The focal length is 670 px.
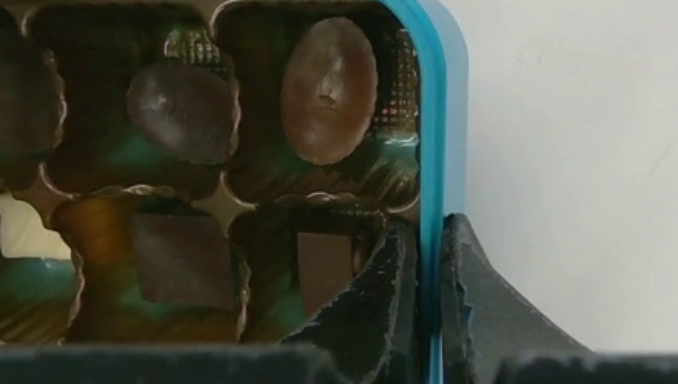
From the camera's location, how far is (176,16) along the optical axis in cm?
17.4

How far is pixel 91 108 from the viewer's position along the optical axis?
0.189m

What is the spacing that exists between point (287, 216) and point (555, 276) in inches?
7.14

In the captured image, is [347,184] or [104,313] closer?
[347,184]

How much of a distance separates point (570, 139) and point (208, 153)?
20.6 cm

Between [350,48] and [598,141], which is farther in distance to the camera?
[598,141]

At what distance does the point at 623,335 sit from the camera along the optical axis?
31.9 centimetres

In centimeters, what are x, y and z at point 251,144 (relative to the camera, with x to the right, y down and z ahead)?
(-2.2, -1.3, 17.6)

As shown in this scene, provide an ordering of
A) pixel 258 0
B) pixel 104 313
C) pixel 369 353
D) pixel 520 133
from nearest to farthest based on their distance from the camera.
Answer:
pixel 369 353, pixel 258 0, pixel 104 313, pixel 520 133

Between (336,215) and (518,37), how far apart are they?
18.5cm

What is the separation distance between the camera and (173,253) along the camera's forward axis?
0.624 feet

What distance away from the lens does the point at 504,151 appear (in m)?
0.311

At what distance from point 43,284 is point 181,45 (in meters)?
0.081

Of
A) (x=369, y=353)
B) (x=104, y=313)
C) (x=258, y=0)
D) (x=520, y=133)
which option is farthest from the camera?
(x=520, y=133)

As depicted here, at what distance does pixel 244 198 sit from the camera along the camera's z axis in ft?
0.587

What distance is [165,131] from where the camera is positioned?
180 millimetres

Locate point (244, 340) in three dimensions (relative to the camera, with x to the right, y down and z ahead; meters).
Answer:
(-0.025, 0.040, 0.188)

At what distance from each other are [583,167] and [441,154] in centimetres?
21.0

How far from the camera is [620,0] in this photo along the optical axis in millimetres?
332

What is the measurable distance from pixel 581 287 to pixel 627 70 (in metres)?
0.117

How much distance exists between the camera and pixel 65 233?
0.643ft

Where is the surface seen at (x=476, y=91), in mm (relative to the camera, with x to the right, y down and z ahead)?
(66, -48, 309)

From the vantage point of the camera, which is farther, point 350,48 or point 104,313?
point 104,313
